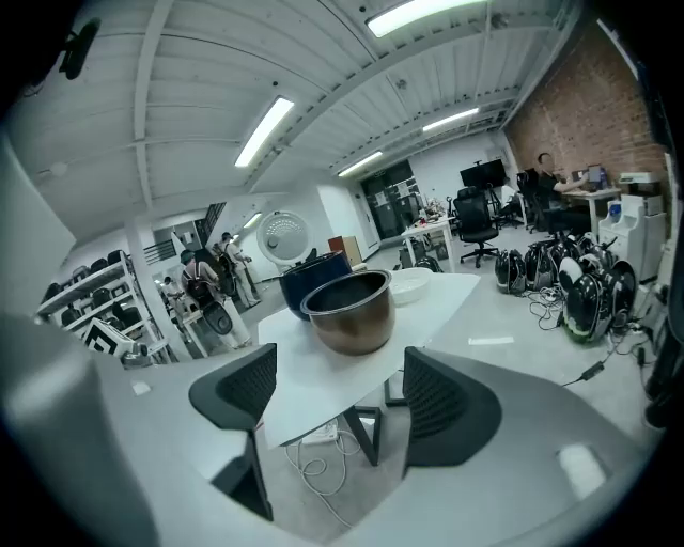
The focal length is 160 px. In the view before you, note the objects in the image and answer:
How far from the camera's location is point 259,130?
4.525 ft

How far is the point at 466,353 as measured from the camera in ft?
2.908

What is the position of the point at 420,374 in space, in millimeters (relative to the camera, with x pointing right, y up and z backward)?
(38, -50, -64)

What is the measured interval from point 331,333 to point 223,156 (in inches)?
119.55

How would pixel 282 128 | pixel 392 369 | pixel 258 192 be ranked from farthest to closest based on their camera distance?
pixel 258 192 > pixel 282 128 > pixel 392 369

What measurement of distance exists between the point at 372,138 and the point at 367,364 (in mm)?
4162

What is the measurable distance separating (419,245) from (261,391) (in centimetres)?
244.5

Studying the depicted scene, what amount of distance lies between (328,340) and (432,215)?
3.098 m

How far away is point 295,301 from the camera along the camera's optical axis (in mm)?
555

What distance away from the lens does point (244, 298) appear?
3209 mm

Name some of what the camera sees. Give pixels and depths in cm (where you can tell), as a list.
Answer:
- pot (350, 311): 31.0 cm
- white shallow dish (412, 283)

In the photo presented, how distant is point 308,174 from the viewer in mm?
3592

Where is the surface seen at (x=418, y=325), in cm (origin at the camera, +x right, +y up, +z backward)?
(19.7, -14.2, -37.0)

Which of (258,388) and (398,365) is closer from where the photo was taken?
(258,388)

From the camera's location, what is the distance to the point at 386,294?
33.7cm

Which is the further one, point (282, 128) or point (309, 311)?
point (282, 128)

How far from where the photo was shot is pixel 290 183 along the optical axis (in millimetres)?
3926

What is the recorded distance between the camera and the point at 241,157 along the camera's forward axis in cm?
169.9
